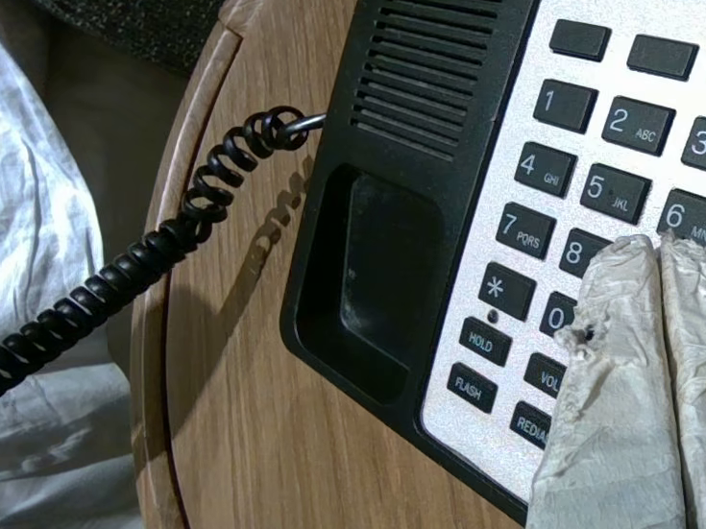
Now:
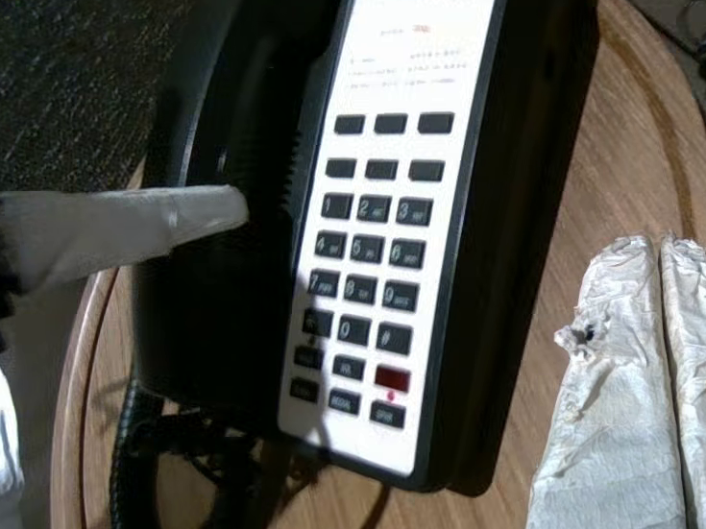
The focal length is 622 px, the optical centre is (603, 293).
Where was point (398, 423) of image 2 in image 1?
hidden
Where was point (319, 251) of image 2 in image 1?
[521, 174]
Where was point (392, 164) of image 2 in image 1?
[686, 52]
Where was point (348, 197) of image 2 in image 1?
[587, 94]
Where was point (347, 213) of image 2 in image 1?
[581, 122]
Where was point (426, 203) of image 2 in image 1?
out of view
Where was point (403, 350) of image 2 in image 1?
hidden
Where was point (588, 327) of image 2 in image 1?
on the gripper
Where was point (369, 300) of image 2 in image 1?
hidden
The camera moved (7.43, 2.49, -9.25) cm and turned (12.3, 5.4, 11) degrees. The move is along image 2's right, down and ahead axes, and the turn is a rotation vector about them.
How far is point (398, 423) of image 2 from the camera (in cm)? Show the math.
In image 1: hidden, so can't triangulate
Depth by eye ~ 21.0 cm
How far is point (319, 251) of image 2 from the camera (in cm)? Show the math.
In image 1: (521, 174)
Lens distortion: small
Corrected for the turn = (521, 174) rotated by (-12.3, -5.4, -11) degrees = (454, 331)
Parallax in x = 454 - 319 = 135 px
Pixels from centre = 454 - 603 = -149 px
Depth = (focal length * move right - pixels from centre * move ahead) / parallax = (622 * 7.43 - (-149) * (-9.25)) / 135 = (4621.46 - 1378.25) / 135 = 3243.21 / 135 = 24.0 cm
